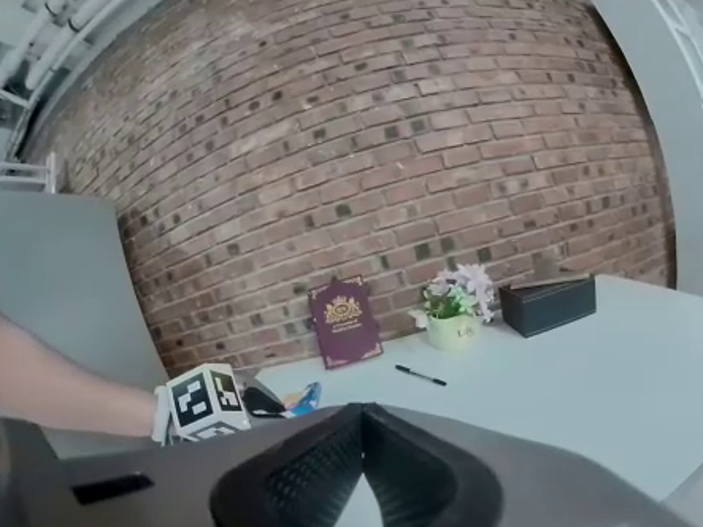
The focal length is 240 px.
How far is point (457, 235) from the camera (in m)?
0.652
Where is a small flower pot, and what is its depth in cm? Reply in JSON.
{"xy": [451, 334], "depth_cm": 52.6}
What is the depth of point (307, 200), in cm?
65.1
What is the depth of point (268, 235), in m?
0.673
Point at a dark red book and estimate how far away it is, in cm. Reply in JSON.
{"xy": [346, 329], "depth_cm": 60.8}
